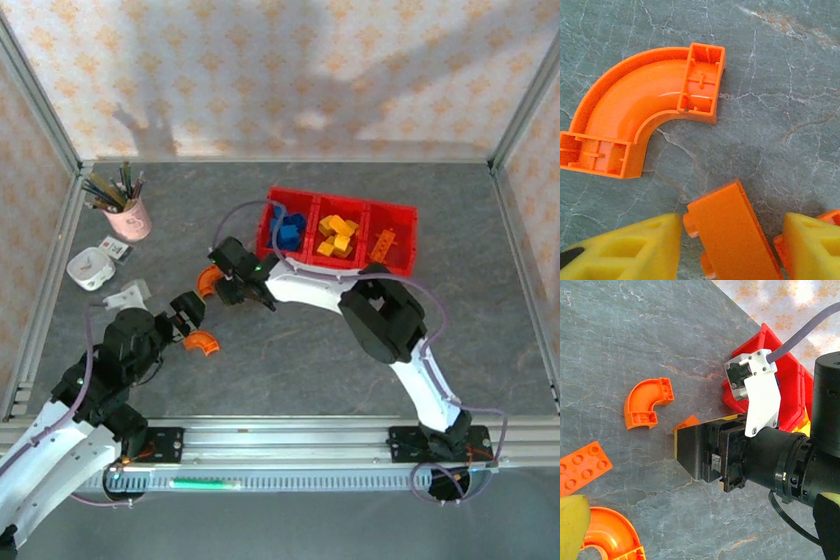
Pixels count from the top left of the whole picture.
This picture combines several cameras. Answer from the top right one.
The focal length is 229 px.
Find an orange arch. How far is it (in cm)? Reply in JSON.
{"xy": [630, 117], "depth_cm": 10.4}
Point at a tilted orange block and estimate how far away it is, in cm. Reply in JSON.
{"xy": [729, 227], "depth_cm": 7.8}
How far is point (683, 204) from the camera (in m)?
0.110
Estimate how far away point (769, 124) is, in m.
0.114
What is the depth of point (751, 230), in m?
0.078
